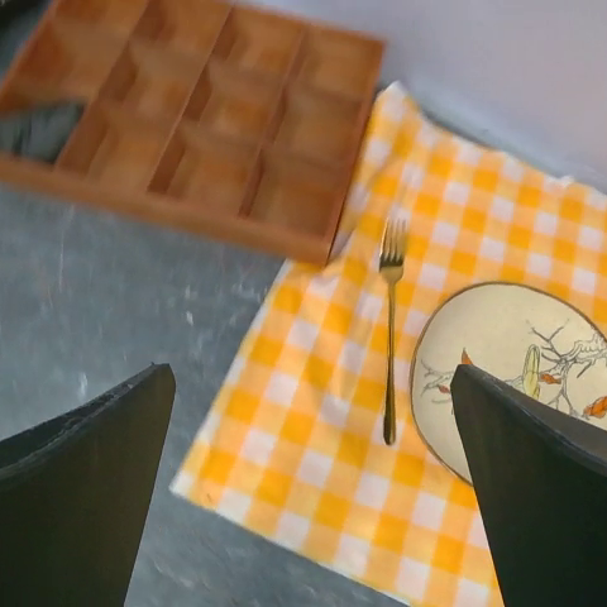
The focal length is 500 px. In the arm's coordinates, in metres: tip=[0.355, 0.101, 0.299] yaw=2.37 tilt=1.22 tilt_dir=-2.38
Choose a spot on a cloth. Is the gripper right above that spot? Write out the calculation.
Cloth: at (288, 458)
Going straight down, the gripper lands at: (279, 448)
Error right in the picture ≈ 0.008 m
Error up in the picture ≈ -0.008 m
Picture right, in the arm's axes = (cos(yaw), sin(yaw)) = (cos(2.37), sin(2.37)) = (-0.717, 0.697)
Picture up, in the arm's axes = (-sin(yaw), cos(yaw)) = (-0.697, -0.717)
Move = error right * picture right + error up * picture up = 0.008 * (-0.717, 0.697) + (-0.008) * (-0.697, -0.717) = (0.000, 0.011) m
Goal = tip + move = (0.355, 0.101) + (0.000, 0.011) = (0.355, 0.112) m
Distance to move = sqrt(0.000^2 + 0.011^2) = 0.011 m
Lined up (within 0.02 m)? 0.011 < 0.02, so yes
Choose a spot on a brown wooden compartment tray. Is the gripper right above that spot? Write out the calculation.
Brown wooden compartment tray: at (243, 161)
Going straight down, the gripper lands at: (279, 448)
Error right in the picture ≈ -0.042 m
Error up in the picture ≈ 0.276 m
Picture right, in the arm's axes = (cos(yaw), sin(yaw)) = (cos(2.37), sin(2.37)) = (-0.717, 0.697)
Picture up, in the arm's axes = (-sin(yaw), cos(yaw)) = (-0.697, -0.717)
Move = error right * picture right + error up * picture up = -0.042 * (-0.717, 0.697) + 0.276 * (-0.697, -0.717) = (-0.162, -0.227) m
Goal = tip + move = (0.355, 0.101) + (-0.162, -0.227) = (0.193, -0.126) m
Distance to move = sqrt((-0.162)^2 + (-0.227)^2) = 0.279 m
Lined up (within 0.02 m)? 0.279 >= 0.02, so no
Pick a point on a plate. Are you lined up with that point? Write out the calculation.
Plate: at (511, 329)
Going straight down, the gripper lands at: (279, 448)
Error right in the picture ≈ 0.214 m
Error up in the picture ≈ 0.107 m
Picture right, in the arm's axes = (cos(yaw), sin(yaw)) = (cos(2.37), sin(2.37)) = (-0.717, 0.697)
Picture up, in the arm's axes = (-sin(yaw), cos(yaw)) = (-0.697, -0.717)
Move = error right * picture right + error up * picture up = 0.214 * (-0.717, 0.697) + 0.107 * (-0.697, -0.717) = (-0.228, 0.072) m
Goal = tip + move = (0.355, 0.101) + (-0.228, 0.072) = (0.127, 0.173) m
Distance to move = sqrt((-0.228)^2 + 0.072^2) = 0.239 m
Lined up (within 0.02 m)? 0.239 >= 0.02, so no
